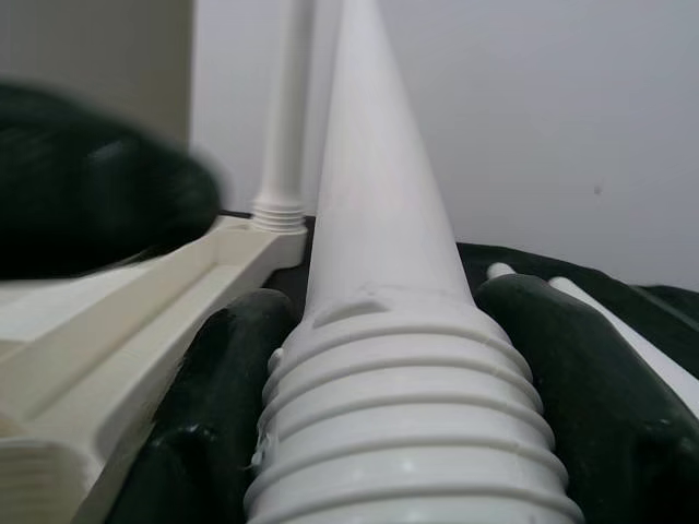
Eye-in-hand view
Query: What's the depth of the spot at pixel (249,429) in this frame?
a. 3.2 centimetres
b. 6.3 centimetres
c. 1.6 centimetres
Result: b.
Query: How far off is the spot at pixel (531,431) from whoever took this picture?
a. 11.0 centimetres
b. 6.1 centimetres
Result: b.
Query: Tell me the distance from the viewpoint to the spot at pixel (211,221).
a. 15.3 centimetres
b. 7.5 centimetres
Result: b.
Query: If you stretched a string from the spot at pixel (249,429) straight to the spot at pixel (211,221), how long would it be?
Result: 3.4 centimetres.
